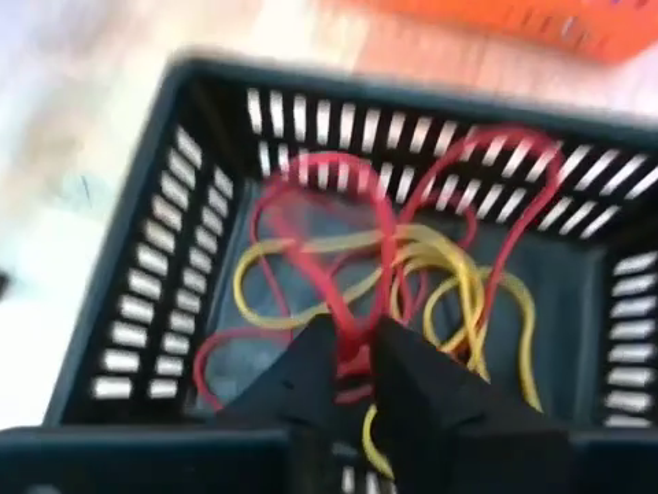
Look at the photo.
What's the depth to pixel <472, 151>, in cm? 13.1 cm
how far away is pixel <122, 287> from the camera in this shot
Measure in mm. 113 mm
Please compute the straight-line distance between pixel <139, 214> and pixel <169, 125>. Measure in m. 0.026 m
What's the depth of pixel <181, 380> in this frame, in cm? 14.5 cm
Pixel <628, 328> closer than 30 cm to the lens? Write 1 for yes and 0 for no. 1
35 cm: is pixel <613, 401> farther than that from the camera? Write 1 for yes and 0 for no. 0
